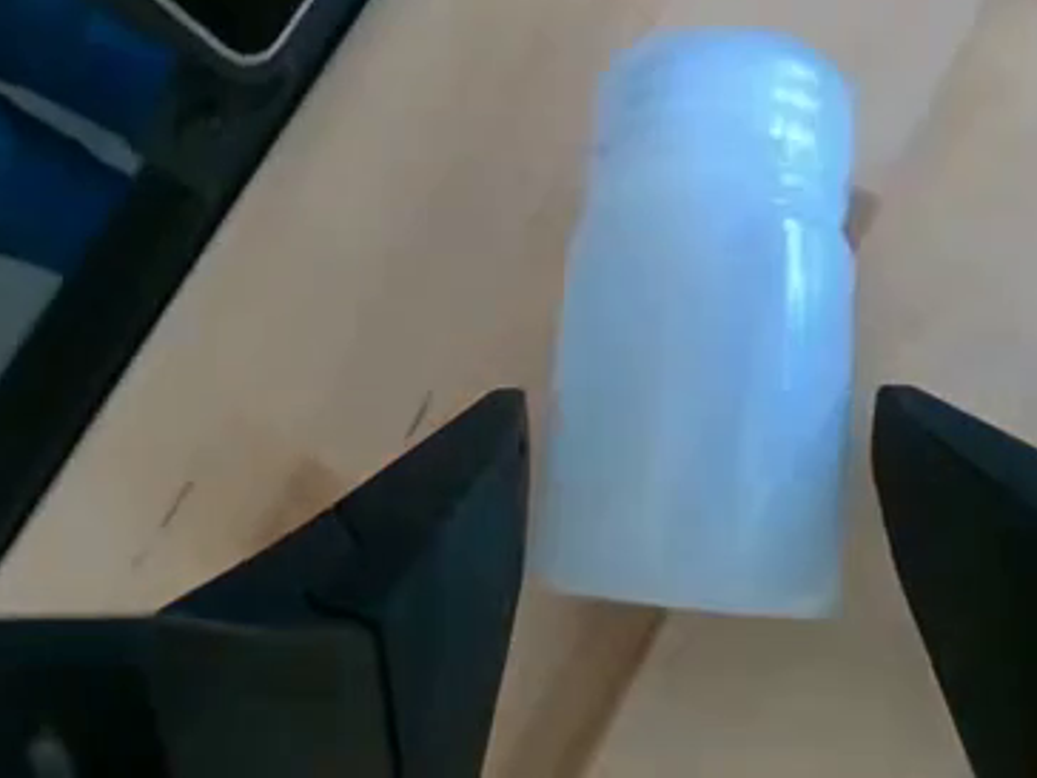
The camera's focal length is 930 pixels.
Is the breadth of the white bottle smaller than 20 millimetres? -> no
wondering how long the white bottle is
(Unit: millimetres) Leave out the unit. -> 63
